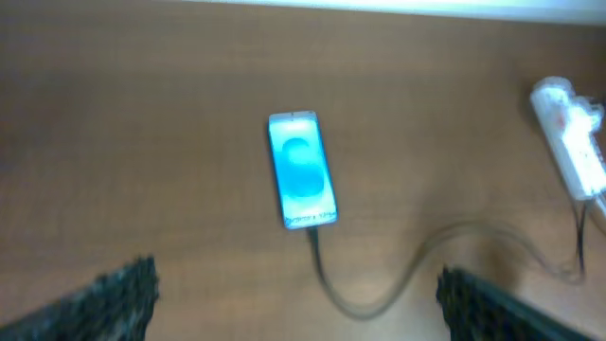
Prompt: what length is the phone near [306, 192]
I need it in cm.
Response: 16.6 centimetres

Prompt: depth from camera for the phone near [306, 192]
I need it in cm.
Response: 41.6 centimetres

Prompt: Teleop here, how wide is the phone near [306, 192] so I can set the jaws? I need it in cm.
Response: 7.3 centimetres

